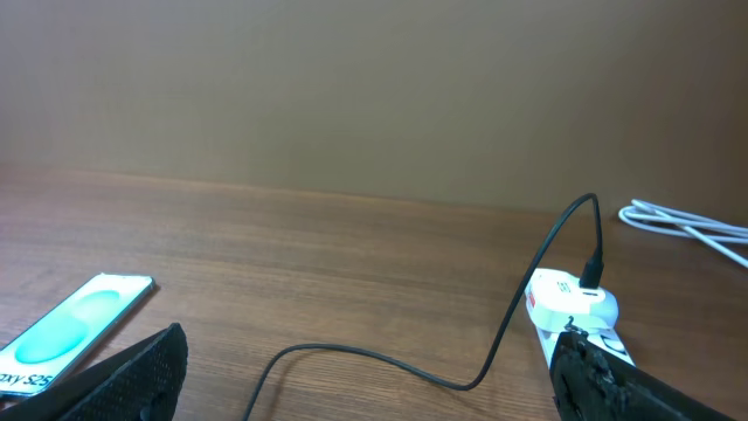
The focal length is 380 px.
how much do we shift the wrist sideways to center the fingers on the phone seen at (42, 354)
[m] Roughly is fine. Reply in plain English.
The left/right displacement of the phone seen at (42, 354) relative to the tool tip is 0.27 m to the left.
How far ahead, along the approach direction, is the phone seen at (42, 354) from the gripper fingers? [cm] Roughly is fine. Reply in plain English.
Measured along the approach axis, the fingertips are short of the phone seen at (42, 354) by 16 cm.
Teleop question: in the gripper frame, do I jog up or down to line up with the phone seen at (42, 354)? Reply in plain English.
In gripper coordinates, pointing straight at the phone seen at (42, 354) requires the gripper to move down.
